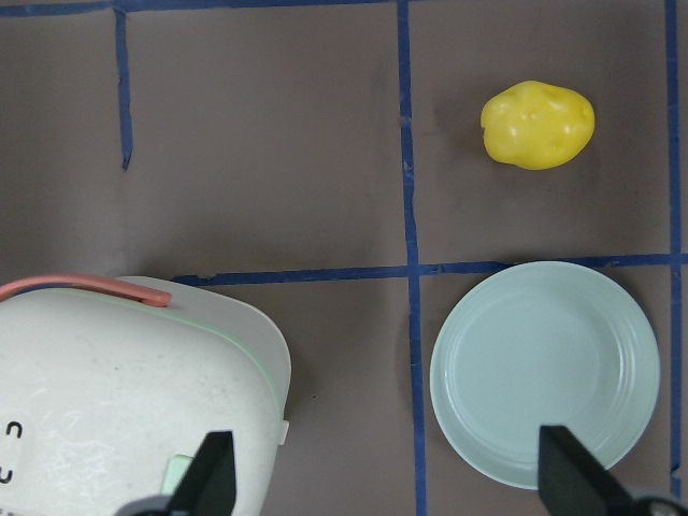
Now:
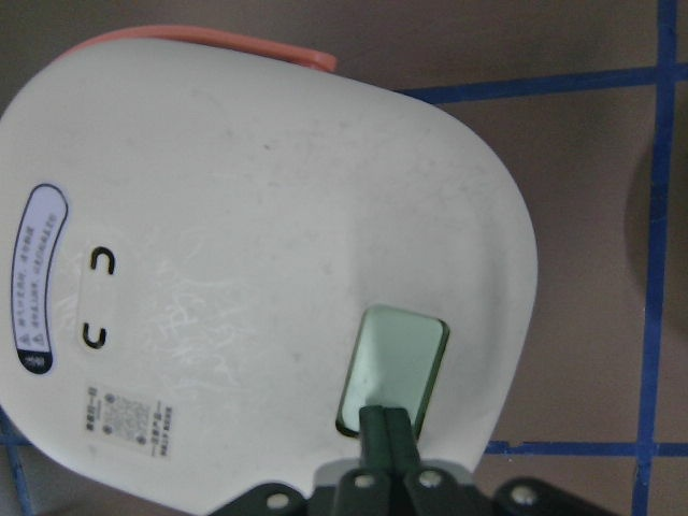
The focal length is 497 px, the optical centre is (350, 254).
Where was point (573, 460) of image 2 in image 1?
out of view
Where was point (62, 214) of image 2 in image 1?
out of view
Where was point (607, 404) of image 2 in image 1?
[393, 496]
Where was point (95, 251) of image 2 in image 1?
[10, 423]
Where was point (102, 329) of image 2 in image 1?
[10, 471]
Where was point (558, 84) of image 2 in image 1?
[347, 274]
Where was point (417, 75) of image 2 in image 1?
[254, 264]
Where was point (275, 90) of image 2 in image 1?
[124, 336]
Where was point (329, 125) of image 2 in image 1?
[152, 356]
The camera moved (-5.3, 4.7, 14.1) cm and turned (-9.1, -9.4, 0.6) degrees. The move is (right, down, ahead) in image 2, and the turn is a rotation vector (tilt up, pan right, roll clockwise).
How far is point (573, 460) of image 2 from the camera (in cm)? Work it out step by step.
Match in image 1: out of view, so can't triangulate
Depth ≈ 33.8 cm
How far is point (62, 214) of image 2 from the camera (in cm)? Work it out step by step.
Match in image 1: out of view, so can't triangulate
Depth ≈ 15.0 cm
